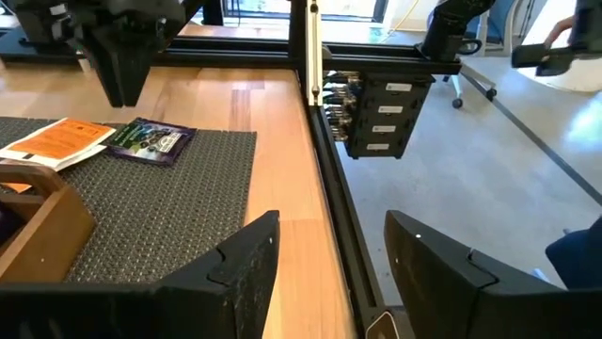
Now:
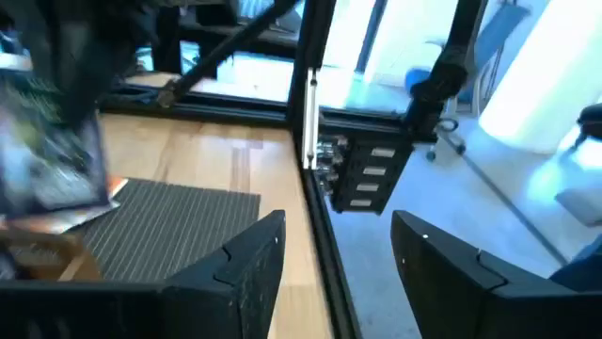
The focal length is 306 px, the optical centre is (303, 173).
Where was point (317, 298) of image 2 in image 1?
[323, 232]
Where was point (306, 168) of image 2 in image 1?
[311, 104]
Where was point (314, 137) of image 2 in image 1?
[318, 69]
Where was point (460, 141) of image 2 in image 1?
[490, 85]
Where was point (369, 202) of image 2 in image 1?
[386, 145]
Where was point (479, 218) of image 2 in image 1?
[511, 165]
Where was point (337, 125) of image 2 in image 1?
[345, 59]
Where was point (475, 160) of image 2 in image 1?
[507, 104]
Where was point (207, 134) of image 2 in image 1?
[205, 78]
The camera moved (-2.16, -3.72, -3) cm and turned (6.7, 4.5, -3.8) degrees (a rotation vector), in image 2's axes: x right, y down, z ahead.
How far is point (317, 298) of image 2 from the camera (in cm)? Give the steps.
Match in image 1: (323, 232)
Lens distortion: small
Corrected for the turn = (323, 232) rotated by (-6.7, -4.5, 3.8) degrees = (294, 270)
Shift in y = 270 - 298 = -28 px
Pixels from centre = 270 - 173 = 97 px
Depth = (focal length * move down - pixels from centre * move ahead) / shift = (306 * (-3.72) - 97 * (-3)) / (-28) = (-1138.32 - (-291)) / (-28) = -847.32 / (-28) = 30.3 cm
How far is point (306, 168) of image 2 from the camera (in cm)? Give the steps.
Match in image 1: (311, 104)
Lens distortion: small
Corrected for the turn = (311, 104) rotated by (-6.7, -4.5, 3.8) degrees = (290, 141)
Shift in y = 141 - 168 = -27 px
Pixels from centre = 141 - 173 = -32 px
Depth = (focal length * move down - pixels from centre * move ahead) / shift = (306 * (-3.72) - (-32) * (-3)) / (-27) = (-1138.32 - 96) / (-27) = -1234.32 / (-27) = 45.7 cm
